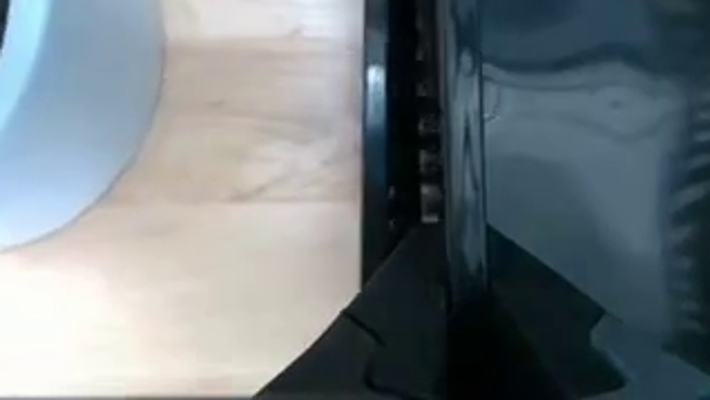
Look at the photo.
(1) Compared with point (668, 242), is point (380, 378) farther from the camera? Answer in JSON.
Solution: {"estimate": false}
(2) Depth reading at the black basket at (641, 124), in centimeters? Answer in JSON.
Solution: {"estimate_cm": 18.9}
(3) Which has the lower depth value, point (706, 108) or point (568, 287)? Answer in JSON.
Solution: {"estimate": "point (568, 287)"}
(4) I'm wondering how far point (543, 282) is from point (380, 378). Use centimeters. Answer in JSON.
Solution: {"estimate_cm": 2.9}
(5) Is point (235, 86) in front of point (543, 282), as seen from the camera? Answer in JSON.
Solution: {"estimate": false}
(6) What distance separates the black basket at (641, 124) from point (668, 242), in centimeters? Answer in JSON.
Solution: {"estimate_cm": 3.2}
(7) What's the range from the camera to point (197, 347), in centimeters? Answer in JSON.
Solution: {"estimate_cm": 20.6}
